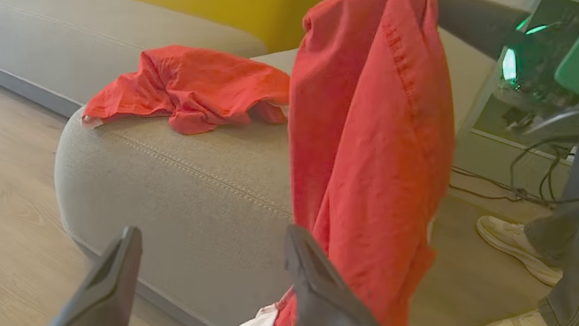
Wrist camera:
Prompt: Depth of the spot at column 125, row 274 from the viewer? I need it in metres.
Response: About 0.081 metres.

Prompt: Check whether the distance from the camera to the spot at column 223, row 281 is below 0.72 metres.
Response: yes

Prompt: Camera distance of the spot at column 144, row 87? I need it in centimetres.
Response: Close to 51.9 centimetres.

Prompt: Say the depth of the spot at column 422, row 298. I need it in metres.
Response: 0.876 metres or so.

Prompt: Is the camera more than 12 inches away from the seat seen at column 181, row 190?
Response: yes

